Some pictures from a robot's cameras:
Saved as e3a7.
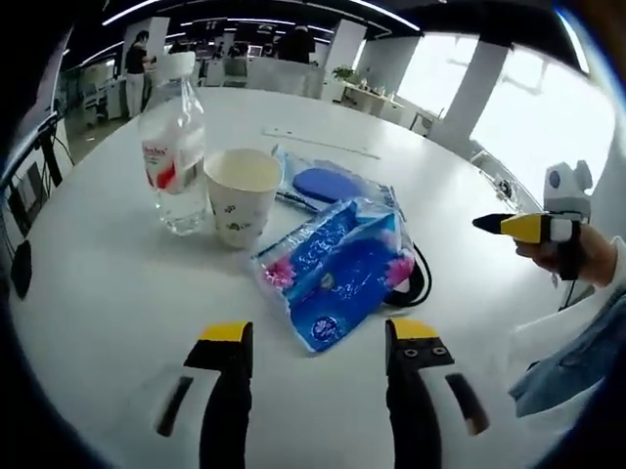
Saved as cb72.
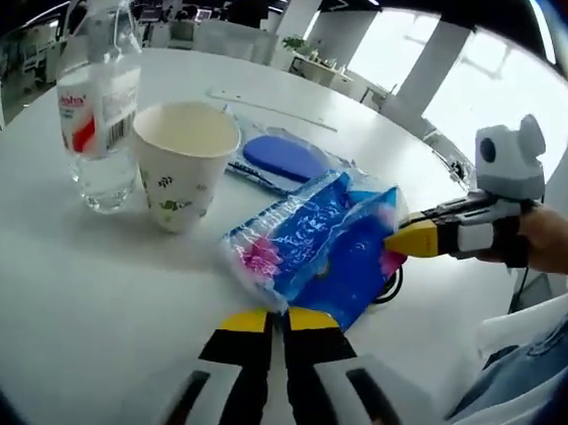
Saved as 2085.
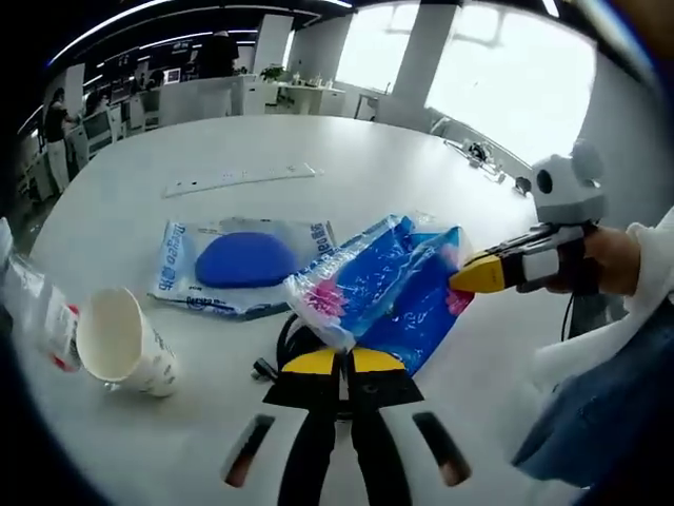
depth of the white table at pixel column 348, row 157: 53 centimeters
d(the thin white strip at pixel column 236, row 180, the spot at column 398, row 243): 32 centimeters
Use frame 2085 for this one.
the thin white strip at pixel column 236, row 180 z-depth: 35 centimeters
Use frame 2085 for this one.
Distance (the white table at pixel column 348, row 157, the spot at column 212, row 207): 37 centimeters
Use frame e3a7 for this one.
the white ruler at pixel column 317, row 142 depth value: 44 centimeters
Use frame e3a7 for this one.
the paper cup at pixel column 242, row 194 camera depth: 14 centimeters
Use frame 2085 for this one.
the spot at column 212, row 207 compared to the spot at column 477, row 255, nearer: the spot at column 477, row 255
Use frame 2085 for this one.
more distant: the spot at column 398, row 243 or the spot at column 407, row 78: the spot at column 407, row 78
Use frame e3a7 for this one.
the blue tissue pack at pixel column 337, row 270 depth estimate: 18 centimeters
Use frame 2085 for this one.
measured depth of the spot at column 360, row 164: 52 centimeters
